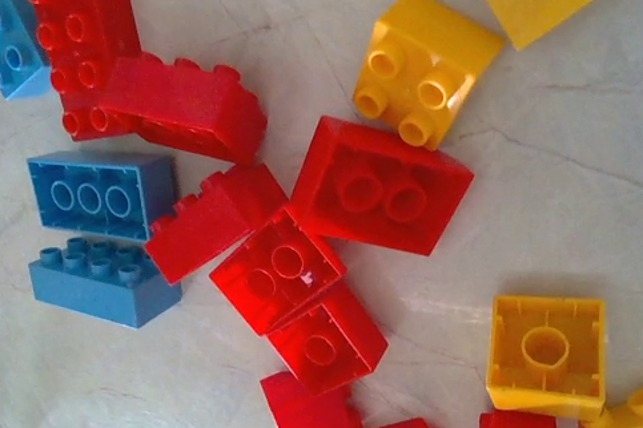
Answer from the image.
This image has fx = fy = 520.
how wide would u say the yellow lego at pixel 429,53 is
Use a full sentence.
The yellow lego at pixel 429,53 is approximately 30 mm in width.
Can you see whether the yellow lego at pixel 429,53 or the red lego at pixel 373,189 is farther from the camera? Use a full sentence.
Of the pair the yellow lego at pixel 429,53 and the red lego at pixel 373,189, the one farther out is the red lego.
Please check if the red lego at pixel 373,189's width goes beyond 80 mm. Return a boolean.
false
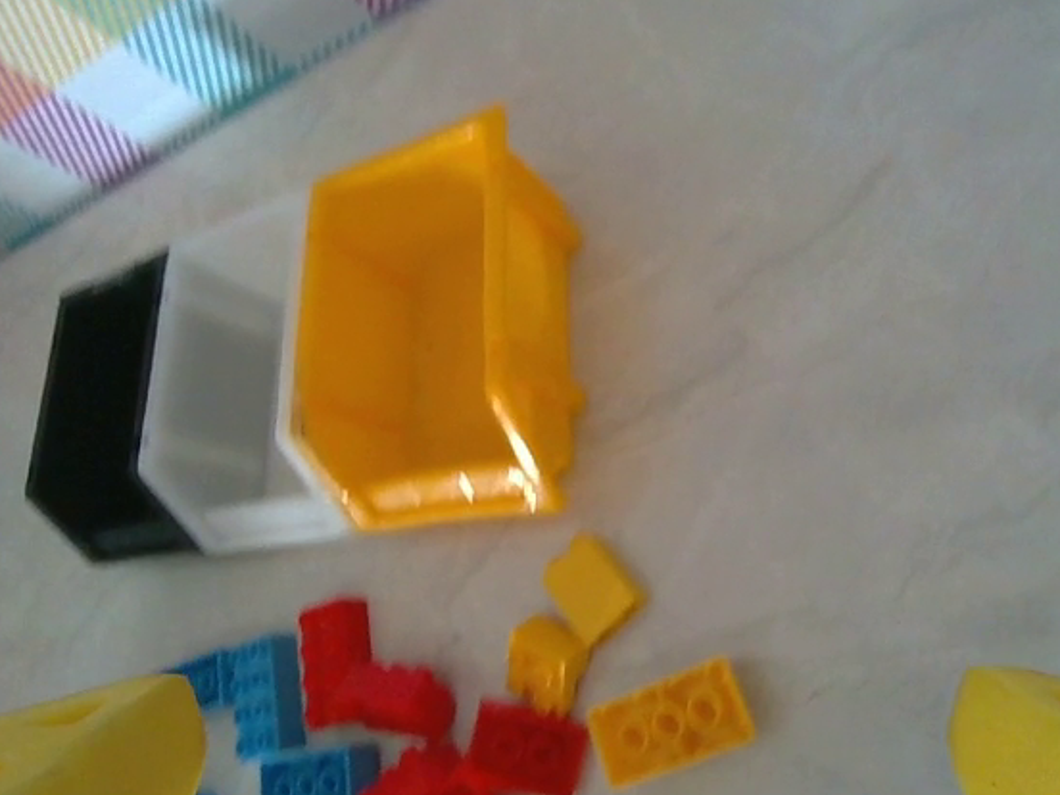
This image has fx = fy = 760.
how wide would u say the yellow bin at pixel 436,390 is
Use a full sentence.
The yellow bin at pixel 436,390 is approximately 132 mm in width.
